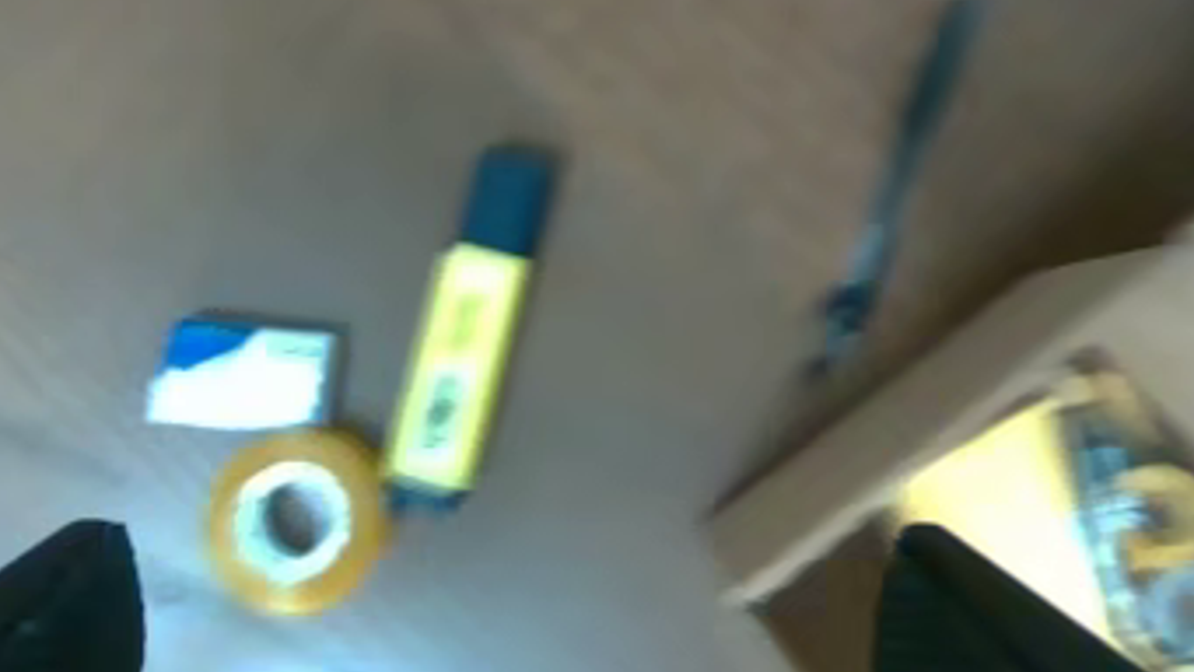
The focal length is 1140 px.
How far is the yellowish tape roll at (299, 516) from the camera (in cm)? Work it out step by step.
Real size ≈ 5.5 cm
Edges: (295, 432), (295, 614)
Size in the image = 614 − 432 = 182 px
Distance = focal length × real size / size in the image = 1140 × 5.5 / 182 = 34.5 cm
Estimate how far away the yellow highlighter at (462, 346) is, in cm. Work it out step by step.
Real size ≈ 11.6 cm
Edges: (420, 504), (516, 149)
Size in the image = √((516 − 420)² + (504 − 149)²) = 368 px
Distance = focal length × real size / size in the image = 1140 × 11.6 / 368 = 35.9 cm
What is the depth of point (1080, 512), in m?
0.330
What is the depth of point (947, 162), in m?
0.367
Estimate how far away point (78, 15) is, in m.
0.404
